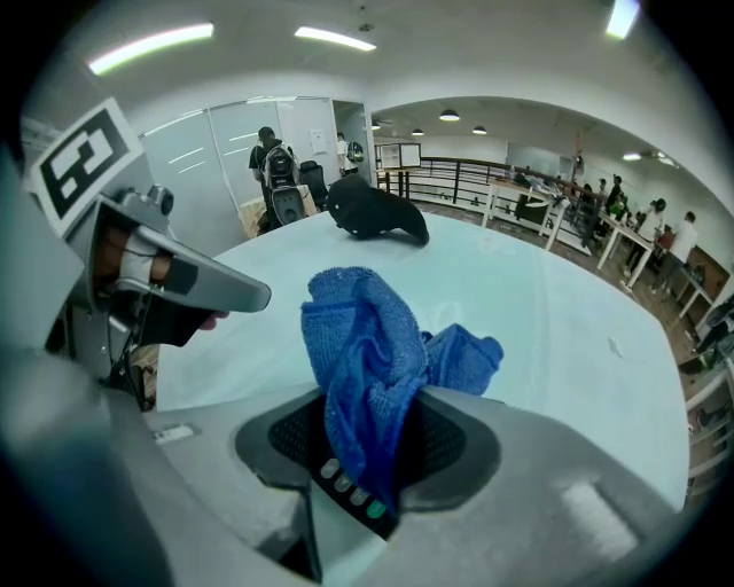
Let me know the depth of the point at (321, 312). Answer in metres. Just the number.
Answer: 0.079
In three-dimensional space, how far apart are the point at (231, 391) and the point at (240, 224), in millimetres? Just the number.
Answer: 3221
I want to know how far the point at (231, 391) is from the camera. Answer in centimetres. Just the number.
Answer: 15.6
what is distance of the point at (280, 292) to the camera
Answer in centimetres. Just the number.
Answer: 28.6
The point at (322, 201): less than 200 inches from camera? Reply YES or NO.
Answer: YES
